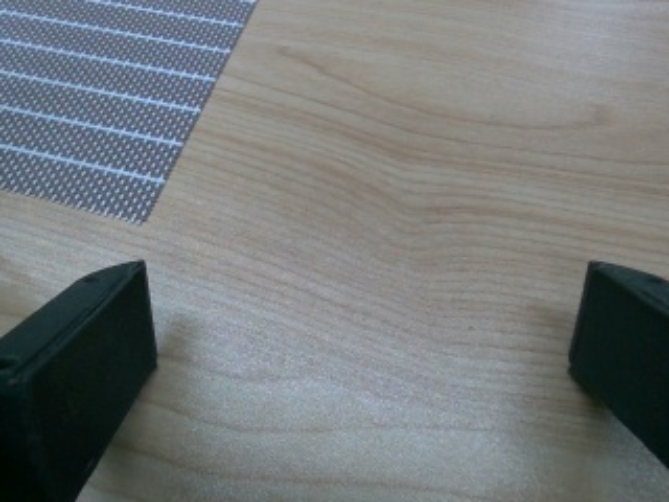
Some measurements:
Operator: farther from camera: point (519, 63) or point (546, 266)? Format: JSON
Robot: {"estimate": "point (519, 63)"}
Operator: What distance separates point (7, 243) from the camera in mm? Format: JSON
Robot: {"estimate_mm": 109}
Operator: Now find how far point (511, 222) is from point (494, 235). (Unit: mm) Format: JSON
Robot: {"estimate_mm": 6}
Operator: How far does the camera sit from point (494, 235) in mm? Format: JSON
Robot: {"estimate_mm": 113}
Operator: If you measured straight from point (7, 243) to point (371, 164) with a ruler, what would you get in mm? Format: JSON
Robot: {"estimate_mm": 93}
